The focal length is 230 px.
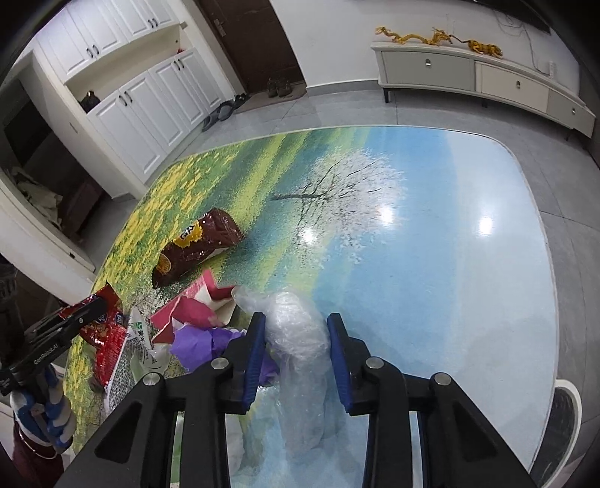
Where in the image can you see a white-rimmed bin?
[563, 424]

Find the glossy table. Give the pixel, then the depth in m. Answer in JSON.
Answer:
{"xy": [450, 262], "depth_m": 0.130}

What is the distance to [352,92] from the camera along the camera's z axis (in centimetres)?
137.4

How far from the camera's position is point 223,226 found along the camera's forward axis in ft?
0.617

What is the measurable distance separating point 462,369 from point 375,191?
0.493ft

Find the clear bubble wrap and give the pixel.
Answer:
(296, 338)

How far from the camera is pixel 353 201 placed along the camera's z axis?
0.603 feet

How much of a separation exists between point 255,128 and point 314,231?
5.420 ft

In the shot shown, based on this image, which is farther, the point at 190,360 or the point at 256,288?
the point at 256,288

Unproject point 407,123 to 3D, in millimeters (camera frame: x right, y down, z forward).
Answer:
(596, -744, 977)

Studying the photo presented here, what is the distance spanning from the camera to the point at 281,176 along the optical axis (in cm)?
23.5

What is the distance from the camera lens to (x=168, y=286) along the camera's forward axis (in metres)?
0.211

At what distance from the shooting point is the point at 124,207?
68.42 inches

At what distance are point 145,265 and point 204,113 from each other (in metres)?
2.403

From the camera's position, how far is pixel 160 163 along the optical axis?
162.8 centimetres

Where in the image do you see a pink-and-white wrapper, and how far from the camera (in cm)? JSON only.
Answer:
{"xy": [195, 304], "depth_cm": 13.7}

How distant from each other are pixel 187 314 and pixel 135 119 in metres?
2.057

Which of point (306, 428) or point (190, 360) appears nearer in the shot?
point (306, 428)

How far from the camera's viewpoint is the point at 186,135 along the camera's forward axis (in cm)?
180.3

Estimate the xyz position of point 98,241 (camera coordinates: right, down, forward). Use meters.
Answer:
(-1.989, -0.200, 1.675)

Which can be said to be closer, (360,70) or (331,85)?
(360,70)
